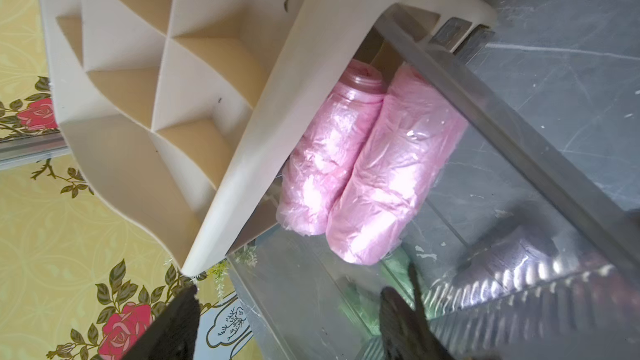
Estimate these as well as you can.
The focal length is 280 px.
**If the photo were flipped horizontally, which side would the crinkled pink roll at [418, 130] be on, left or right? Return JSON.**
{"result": "left"}

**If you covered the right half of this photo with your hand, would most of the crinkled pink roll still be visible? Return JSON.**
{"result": "no"}

